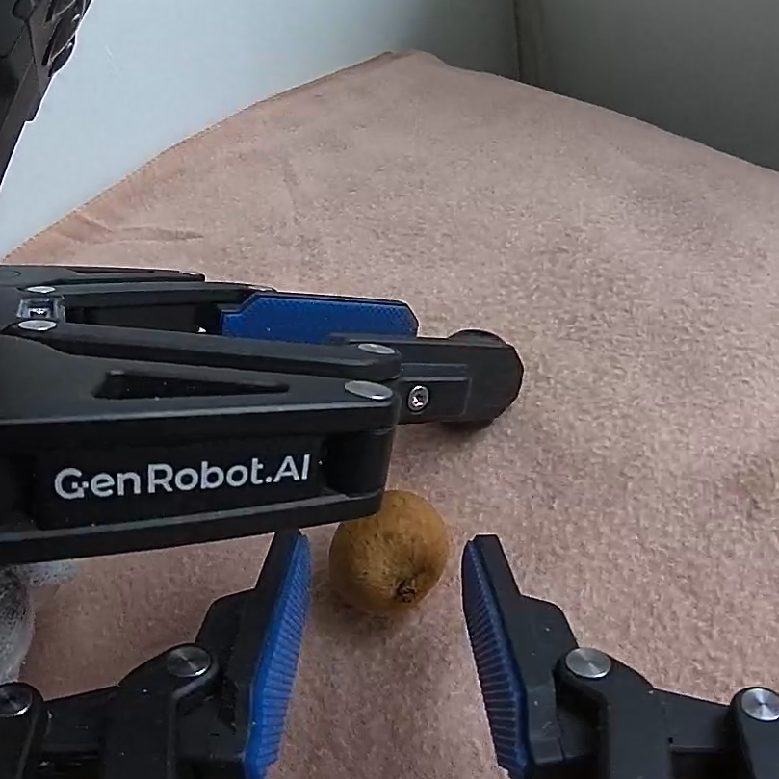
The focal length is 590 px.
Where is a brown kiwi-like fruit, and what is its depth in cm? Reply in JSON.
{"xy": [388, 558], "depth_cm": 12.5}
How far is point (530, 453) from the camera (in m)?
0.156
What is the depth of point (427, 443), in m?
0.165
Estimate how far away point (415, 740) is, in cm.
11.4
